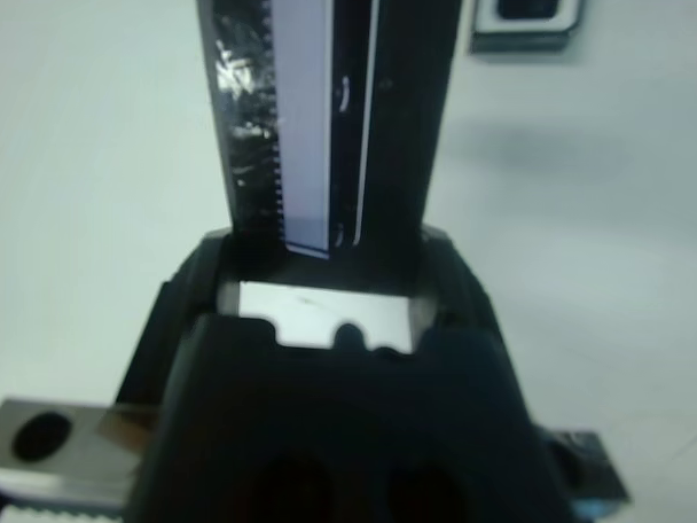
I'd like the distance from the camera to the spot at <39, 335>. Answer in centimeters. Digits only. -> 33.2
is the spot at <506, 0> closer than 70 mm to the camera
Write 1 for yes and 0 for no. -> 0
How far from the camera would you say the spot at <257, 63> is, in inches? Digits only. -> 3.0
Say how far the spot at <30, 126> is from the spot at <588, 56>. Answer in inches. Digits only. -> 17.5
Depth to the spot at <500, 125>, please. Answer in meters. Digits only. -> 0.193
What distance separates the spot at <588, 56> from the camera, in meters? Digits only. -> 0.178
